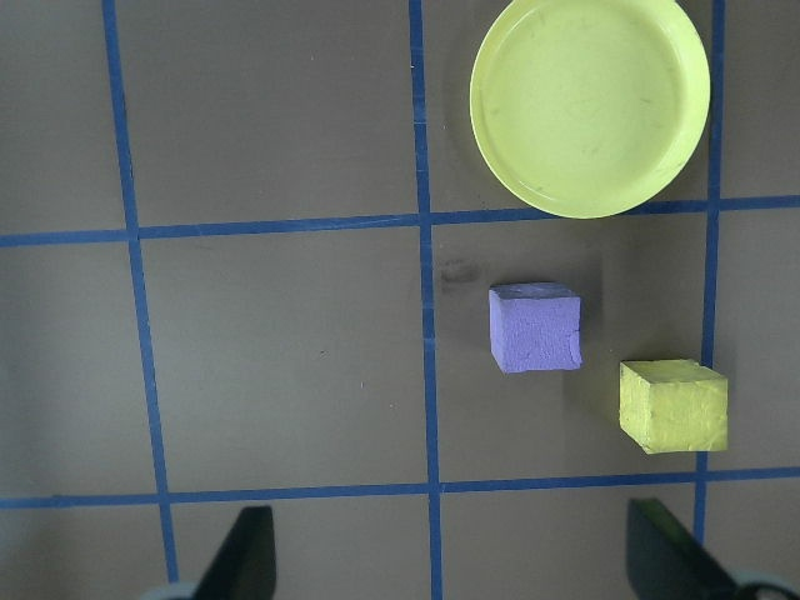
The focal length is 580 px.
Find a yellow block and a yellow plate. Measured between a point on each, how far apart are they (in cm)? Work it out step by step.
Yellow block: at (673, 400), depth ≈ 44.4 cm
Yellow plate: at (590, 88), depth ≈ 46.0 cm
Difference in the image plane ≈ 25.3 cm
Depth difference = 46.0 - 44.4 = 1.6 cm
Straight-line distance = sqrt(difference in the image plane^2 + depth difference^2) = sqrt(25.3^2 + 1.6^2) = 25.4 cm
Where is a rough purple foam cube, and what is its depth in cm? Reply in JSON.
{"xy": [534, 318], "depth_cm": 43.1}
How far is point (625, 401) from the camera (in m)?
0.489
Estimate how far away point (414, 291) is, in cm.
49.3
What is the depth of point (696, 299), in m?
0.492
